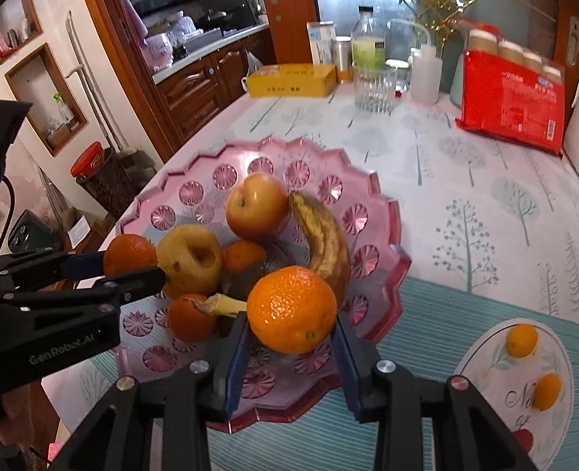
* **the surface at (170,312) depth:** 177 mm
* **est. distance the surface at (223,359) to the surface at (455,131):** 477 mm
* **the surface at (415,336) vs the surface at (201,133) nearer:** The surface at (415,336)
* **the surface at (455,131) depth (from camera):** 352 mm
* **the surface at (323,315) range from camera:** 98 mm
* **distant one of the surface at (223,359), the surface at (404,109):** The surface at (404,109)
